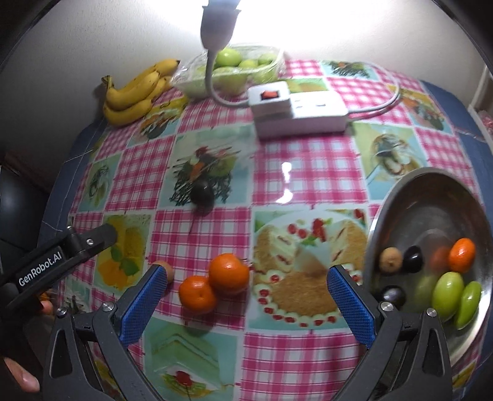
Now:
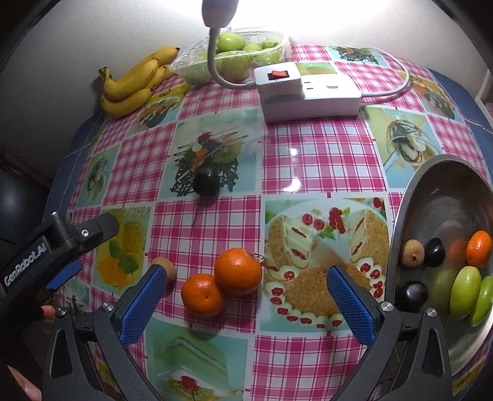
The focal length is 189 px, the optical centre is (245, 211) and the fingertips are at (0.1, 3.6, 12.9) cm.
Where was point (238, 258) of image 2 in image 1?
[229, 262]
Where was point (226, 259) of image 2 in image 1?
[219, 263]
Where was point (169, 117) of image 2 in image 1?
[168, 129]
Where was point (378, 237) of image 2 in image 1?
[358, 245]
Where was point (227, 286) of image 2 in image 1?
[219, 287]
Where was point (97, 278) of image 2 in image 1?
[98, 279]
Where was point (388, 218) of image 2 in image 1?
[367, 228]
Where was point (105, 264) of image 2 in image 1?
[106, 266]
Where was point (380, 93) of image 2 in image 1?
[368, 108]
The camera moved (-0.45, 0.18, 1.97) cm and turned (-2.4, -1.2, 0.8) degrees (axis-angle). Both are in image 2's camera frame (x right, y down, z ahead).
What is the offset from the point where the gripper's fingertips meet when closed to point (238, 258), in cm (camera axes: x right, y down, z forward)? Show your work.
Match in image 1: (229, 262)
Lens distortion: small
Corrected for the turn = (229, 262) rotated by (2.4, 1.2, -0.8) degrees = (234, 254)
Parallax in x = 234 − 238 = -4 px, too small to triangulate
Depth ≈ 12.6 cm
Right of the camera = (x − centre x) × depth / focal length = (238 − 245) × 12.6 / 189 = -0.5 cm
Down from the camera = (y − centre y) × depth / focal length = (258 − 211) × 12.6 / 189 = 3.1 cm
From the fingertips = (right, down, depth) − fingertips = (-0.5, 3.1, 12.6) − (0.1, 3.6, 12.9) = (-0.6, -0.5, -0.3) cm
Would closing now pinch that exact spot? yes
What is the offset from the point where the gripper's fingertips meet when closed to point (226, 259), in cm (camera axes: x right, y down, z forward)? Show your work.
Match in image 1: (219, 263)
Lens distortion: small
Corrected for the turn = (219, 263) rotated by (2.4, 1.2, -0.8) degrees = (224, 255)
Parallax in y = 255 − 259 = -4 px, too small to triangulate
Depth ≈ 12.7 cm
Right of the camera = (x − centre x) × depth / focal length = (226 − 245) × 12.7 / 189 = -1.3 cm
Down from the camera = (y − centre y) × depth / focal length = (259 − 211) × 12.7 / 189 = 3.2 cm
From the fingertips = (right, down, depth) − fingertips = (-1.3, 3.2, 12.7) − (0.1, 3.6, 12.9) = (-1.4, -0.4, -0.2) cm
Would closing now pinch that exact spot? yes
